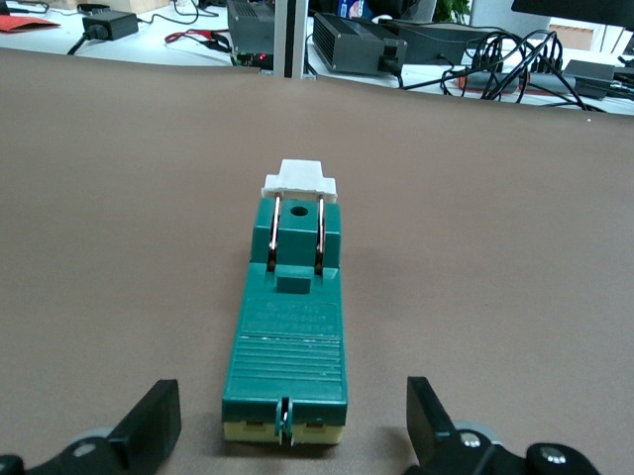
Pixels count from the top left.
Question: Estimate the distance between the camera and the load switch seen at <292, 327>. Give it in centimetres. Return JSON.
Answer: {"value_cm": 15.0}

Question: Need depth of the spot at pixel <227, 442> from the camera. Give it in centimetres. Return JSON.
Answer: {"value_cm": 14.2}

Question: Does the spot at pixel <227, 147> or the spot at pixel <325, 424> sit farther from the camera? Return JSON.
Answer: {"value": "spot at pixel <227, 147>"}

